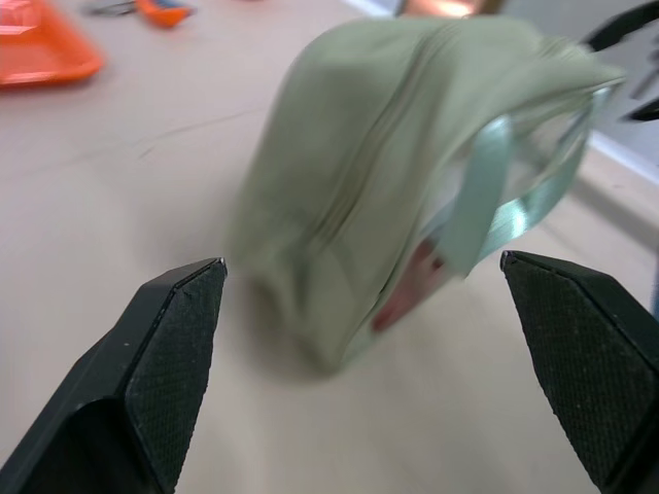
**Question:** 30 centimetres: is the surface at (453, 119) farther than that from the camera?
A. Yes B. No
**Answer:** B.

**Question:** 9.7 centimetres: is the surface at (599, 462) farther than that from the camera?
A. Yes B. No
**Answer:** B.

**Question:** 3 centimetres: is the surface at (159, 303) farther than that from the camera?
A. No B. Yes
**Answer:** B.

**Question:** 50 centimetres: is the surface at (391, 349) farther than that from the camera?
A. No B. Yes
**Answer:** A.

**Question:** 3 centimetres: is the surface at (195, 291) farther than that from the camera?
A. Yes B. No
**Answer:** A.

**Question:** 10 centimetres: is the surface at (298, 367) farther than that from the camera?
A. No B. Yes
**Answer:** B.

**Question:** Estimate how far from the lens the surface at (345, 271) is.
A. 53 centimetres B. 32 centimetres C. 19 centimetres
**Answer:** C.

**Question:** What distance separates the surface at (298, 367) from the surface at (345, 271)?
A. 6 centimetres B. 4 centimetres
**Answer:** A.

